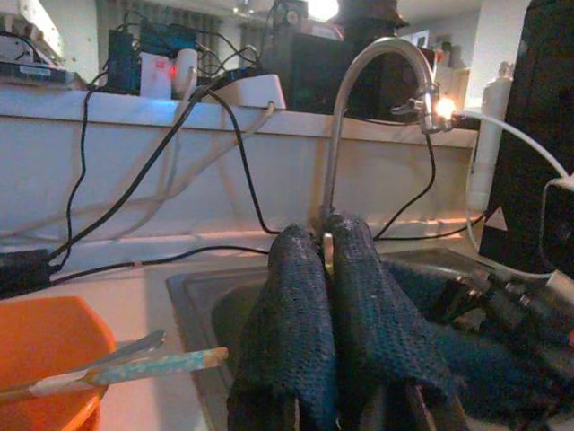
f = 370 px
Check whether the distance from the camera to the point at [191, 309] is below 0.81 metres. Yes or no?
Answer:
yes
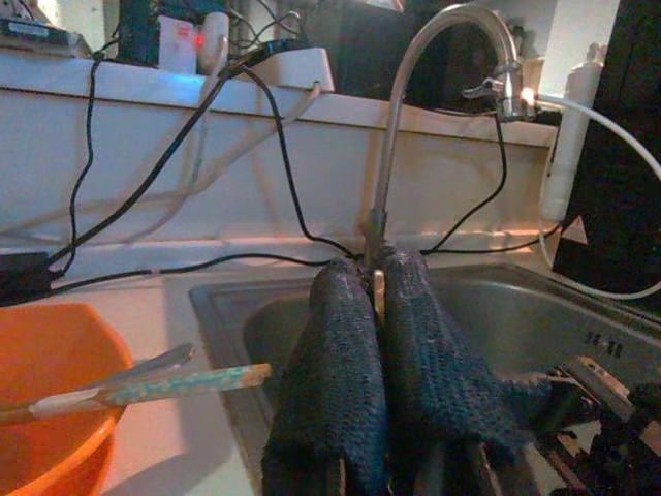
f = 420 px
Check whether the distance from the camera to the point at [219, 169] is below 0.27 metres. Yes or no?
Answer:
no
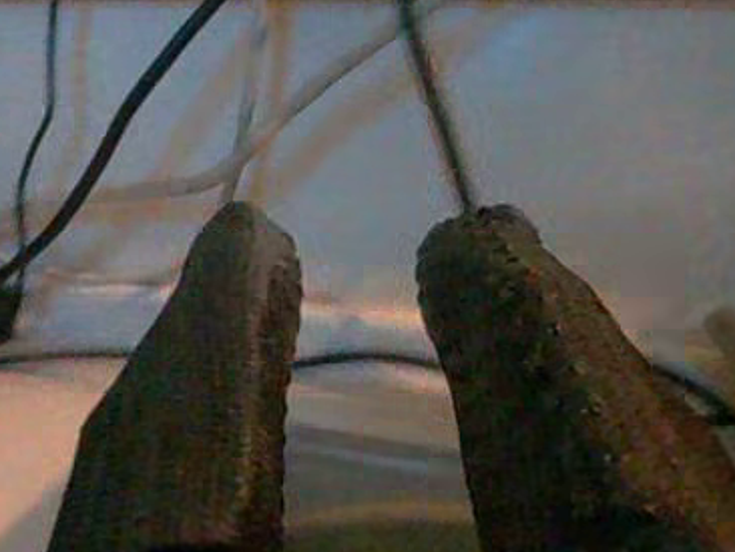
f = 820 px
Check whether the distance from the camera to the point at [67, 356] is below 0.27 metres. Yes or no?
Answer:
no
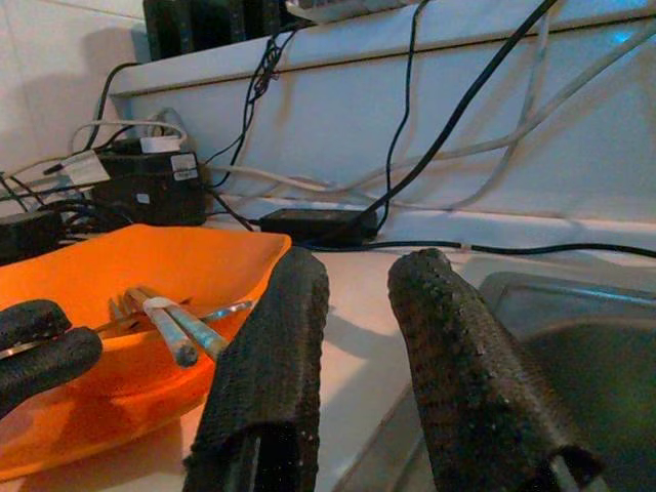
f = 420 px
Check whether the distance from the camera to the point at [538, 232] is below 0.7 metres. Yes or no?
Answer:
yes
